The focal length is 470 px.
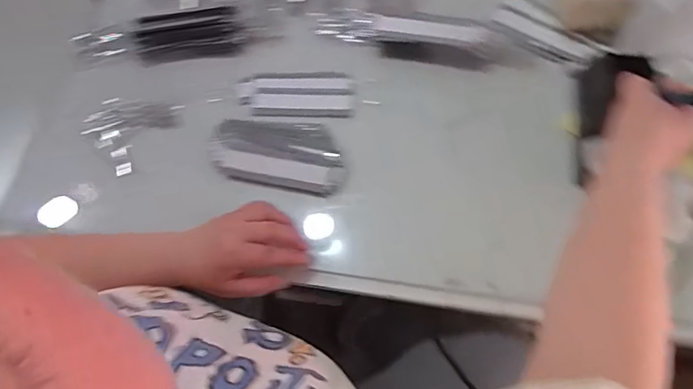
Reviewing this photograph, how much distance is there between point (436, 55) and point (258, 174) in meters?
0.272

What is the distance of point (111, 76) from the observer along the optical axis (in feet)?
2.141

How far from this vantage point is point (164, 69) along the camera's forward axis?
2.134ft

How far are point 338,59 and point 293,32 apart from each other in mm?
82

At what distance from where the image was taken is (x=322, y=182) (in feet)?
1.793

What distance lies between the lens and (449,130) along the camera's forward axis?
1.873 ft

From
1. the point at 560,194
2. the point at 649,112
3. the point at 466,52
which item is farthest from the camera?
the point at 466,52

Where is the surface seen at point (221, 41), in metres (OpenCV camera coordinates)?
(-0.167, -0.206, 0.635)

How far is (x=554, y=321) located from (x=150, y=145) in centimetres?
49.9

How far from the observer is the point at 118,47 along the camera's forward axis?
64.8 centimetres

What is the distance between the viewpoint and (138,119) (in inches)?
24.10

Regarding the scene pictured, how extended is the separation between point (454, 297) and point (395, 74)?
11.42 inches

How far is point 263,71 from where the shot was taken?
62.7cm

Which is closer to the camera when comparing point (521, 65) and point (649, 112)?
point (649, 112)

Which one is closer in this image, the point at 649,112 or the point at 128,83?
the point at 649,112

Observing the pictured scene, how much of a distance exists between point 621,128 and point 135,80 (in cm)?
59.4

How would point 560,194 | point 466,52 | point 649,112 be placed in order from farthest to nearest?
point 466,52 → point 560,194 → point 649,112

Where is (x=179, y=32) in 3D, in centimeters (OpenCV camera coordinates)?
(-21.9, -21.3, 62.0)

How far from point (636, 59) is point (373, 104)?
305 mm

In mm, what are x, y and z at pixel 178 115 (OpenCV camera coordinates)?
(-215, -102, 606)

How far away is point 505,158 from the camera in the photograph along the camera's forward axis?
55.7 cm

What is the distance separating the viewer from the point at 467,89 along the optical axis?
58.6 centimetres
